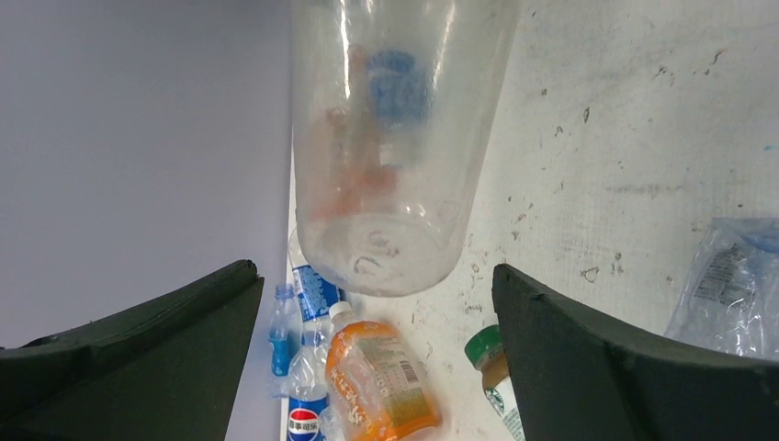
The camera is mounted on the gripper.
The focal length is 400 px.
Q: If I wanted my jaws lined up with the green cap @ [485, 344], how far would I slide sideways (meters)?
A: 0.09 meters right
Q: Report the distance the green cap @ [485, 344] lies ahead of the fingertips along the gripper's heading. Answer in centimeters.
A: 5 centimeters
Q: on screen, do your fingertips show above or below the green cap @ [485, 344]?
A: above
